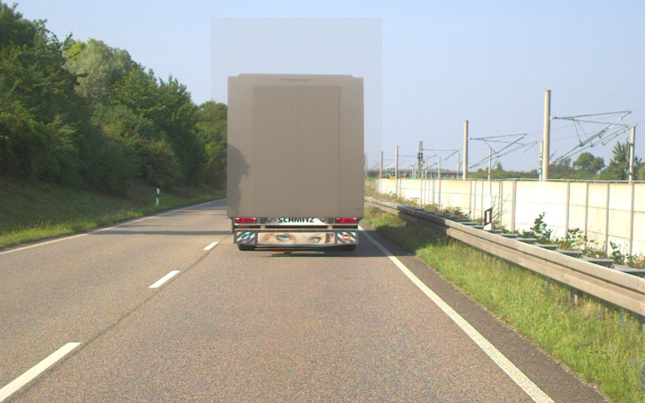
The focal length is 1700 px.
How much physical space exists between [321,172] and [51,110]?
46.9 metres

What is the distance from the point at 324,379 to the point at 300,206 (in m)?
21.9

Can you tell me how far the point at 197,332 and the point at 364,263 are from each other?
12589 mm

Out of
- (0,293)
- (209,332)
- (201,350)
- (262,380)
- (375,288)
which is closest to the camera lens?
(262,380)

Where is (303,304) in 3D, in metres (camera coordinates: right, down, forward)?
(-0.22, 1.19, 19.82)

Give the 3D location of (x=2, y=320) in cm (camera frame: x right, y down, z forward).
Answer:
(-325, 120, 1726)

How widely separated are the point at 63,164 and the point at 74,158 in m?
2.62

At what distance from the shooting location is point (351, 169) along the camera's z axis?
30869 mm

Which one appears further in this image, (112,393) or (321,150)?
(321,150)

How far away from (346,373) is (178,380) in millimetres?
1362

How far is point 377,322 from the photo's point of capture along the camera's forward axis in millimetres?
17433

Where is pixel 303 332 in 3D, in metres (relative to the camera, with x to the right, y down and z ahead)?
(-0.18, 1.25, 16.22)

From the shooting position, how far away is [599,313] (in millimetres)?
17027

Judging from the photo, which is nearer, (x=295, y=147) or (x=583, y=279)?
(x=583, y=279)

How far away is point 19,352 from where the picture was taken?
46.9 ft

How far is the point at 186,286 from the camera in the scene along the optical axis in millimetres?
22774

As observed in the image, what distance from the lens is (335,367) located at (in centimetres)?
1343

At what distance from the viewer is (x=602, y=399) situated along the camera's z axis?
37.9 ft

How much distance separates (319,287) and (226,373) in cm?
977

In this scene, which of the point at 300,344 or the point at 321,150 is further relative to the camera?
the point at 321,150

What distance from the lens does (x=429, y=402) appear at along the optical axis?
11.4 m

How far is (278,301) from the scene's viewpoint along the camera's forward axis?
66.0 ft

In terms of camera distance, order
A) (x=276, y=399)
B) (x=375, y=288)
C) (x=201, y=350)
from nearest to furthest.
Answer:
(x=276, y=399), (x=201, y=350), (x=375, y=288)
